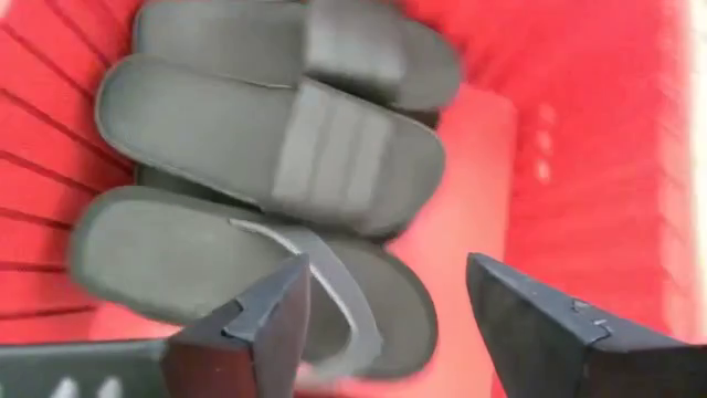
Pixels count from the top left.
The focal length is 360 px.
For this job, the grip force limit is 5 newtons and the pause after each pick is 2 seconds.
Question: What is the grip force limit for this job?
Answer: The grip force limit is 5 newtons.

Question: Ignoring left-right and up-down, how far ahead of the fingers along the tool axis is the flip-flop at (211, 260), in meters? Leave out the unit.
Answer: 0.119

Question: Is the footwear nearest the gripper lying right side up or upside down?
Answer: Right side up

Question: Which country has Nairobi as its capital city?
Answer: Nairobi is the capital of Kenya.

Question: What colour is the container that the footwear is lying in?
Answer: The container is red.

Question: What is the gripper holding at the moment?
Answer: Nothing

